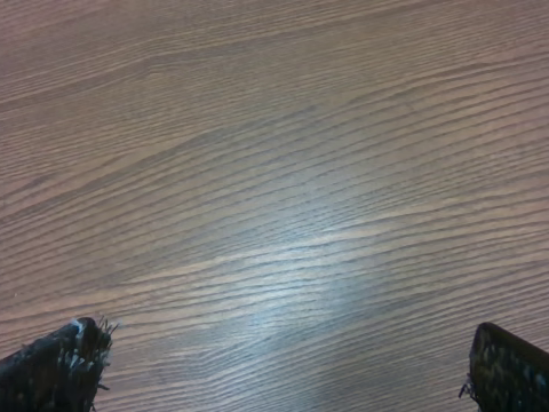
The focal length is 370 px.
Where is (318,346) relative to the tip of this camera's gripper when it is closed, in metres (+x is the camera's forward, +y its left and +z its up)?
(0.201, -0.031, -0.078)

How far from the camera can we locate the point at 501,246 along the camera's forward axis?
0.984 ft

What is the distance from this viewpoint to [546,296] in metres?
0.286

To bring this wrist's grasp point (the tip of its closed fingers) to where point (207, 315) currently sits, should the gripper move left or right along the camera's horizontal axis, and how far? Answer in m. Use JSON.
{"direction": "left", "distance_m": 0.060}

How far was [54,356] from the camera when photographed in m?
0.076

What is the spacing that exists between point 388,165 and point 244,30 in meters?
0.207

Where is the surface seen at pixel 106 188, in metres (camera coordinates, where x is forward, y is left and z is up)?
(0.355, 0.157, 0.017)

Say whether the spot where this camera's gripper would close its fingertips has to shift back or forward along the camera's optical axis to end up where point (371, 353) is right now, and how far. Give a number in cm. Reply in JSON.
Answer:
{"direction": "forward", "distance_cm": 19.5}

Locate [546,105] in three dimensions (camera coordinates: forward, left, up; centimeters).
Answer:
(32.8, -25.2, 9.3)

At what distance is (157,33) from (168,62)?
40 millimetres

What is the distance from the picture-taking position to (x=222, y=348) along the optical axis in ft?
0.999

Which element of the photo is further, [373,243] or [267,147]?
[267,147]

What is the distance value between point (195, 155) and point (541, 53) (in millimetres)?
348

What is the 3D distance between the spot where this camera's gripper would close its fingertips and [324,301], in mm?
218

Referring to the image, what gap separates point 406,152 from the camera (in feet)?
1.087

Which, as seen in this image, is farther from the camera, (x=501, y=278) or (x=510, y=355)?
(x=501, y=278)

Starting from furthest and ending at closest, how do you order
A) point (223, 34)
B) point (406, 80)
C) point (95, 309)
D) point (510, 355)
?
point (223, 34), point (406, 80), point (95, 309), point (510, 355)

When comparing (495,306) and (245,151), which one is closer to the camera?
(495,306)

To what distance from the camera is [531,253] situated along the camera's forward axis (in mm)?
296

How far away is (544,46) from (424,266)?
0.251 metres

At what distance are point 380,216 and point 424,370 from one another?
0.414 feet

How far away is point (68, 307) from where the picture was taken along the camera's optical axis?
0.328 meters

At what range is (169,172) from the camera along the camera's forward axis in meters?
0.352

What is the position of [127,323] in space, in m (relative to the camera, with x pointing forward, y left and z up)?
(0.319, 0.124, -0.099)

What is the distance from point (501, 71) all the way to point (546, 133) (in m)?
0.072

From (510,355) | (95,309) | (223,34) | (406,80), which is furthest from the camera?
(223,34)

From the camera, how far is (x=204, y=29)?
0.393 m
